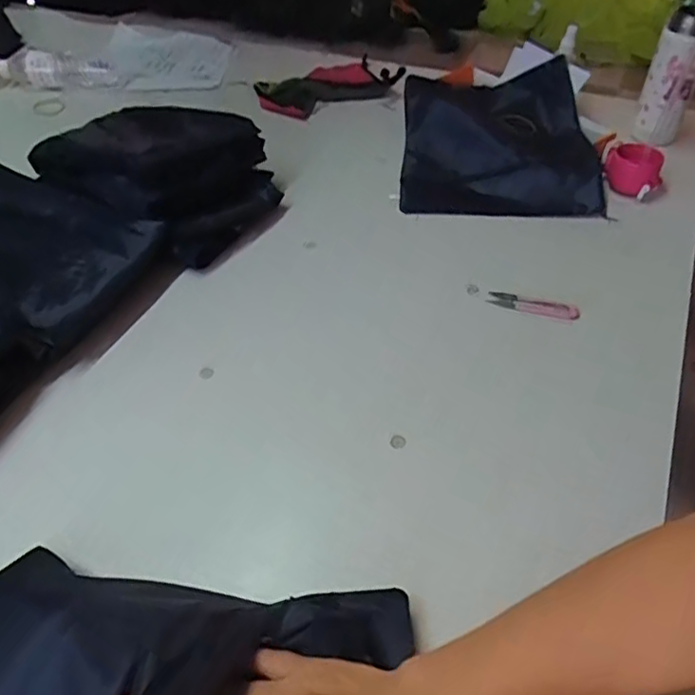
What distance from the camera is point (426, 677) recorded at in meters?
0.343

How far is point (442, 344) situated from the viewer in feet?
2.494

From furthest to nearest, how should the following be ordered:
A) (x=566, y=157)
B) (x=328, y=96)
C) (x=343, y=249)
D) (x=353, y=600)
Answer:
(x=328, y=96)
(x=566, y=157)
(x=343, y=249)
(x=353, y=600)

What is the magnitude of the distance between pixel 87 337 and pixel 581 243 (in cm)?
65.6

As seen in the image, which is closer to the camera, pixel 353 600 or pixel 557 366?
pixel 353 600

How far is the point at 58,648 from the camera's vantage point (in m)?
0.363

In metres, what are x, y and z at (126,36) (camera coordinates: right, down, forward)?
(-0.479, -0.675, 1.321)

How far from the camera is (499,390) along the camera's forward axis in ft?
2.475

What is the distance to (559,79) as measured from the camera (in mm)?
948

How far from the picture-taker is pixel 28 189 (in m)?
0.773

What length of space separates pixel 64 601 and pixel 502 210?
2.278ft

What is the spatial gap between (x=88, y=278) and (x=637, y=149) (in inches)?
28.46

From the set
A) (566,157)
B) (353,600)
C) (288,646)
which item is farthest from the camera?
(566,157)

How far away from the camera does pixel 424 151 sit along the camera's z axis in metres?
0.915

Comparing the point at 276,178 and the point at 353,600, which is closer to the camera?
the point at 353,600

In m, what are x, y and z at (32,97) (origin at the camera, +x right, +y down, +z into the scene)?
(-0.589, -0.469, 1.140)

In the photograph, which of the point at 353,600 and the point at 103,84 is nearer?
the point at 353,600

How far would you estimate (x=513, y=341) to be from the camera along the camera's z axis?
0.725 m

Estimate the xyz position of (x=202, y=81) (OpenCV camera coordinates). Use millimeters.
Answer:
(-287, -527, 1206)

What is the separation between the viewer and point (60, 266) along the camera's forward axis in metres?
0.683

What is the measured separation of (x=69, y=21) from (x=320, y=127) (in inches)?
38.41

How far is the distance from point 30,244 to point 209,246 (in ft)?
0.660

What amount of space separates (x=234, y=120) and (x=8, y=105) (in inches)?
22.41
